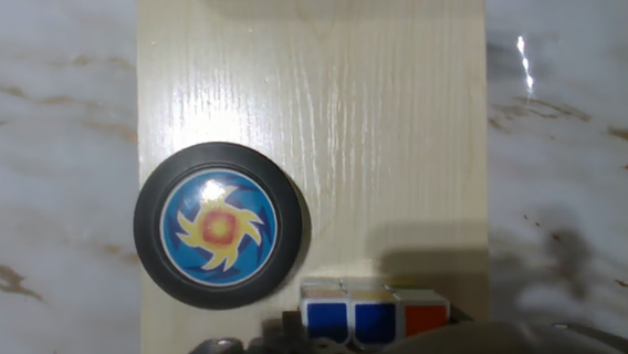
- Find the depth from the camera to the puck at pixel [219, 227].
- 21.2 cm
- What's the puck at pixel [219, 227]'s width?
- 7.3 cm
